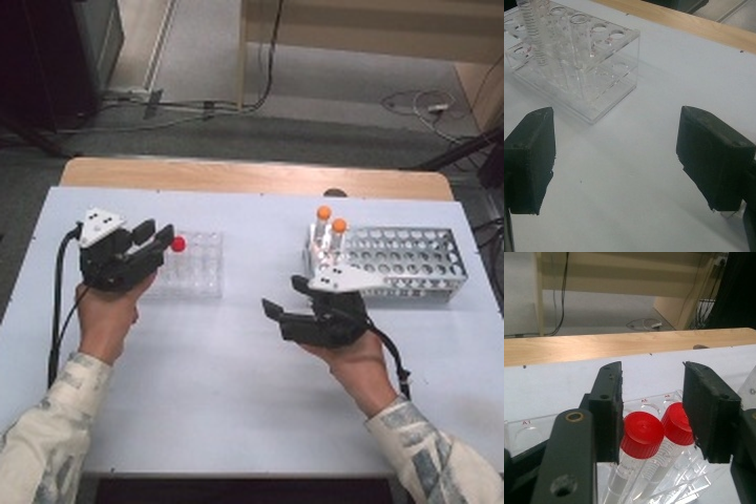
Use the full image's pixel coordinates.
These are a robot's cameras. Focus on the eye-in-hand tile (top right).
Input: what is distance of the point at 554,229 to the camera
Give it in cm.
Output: 17.3cm
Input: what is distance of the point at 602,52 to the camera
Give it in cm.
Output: 20.8cm
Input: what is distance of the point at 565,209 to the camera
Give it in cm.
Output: 18.4cm
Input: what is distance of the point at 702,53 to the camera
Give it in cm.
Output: 33.2cm
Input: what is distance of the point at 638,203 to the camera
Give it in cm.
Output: 19.2cm
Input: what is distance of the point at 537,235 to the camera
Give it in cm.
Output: 16.9cm
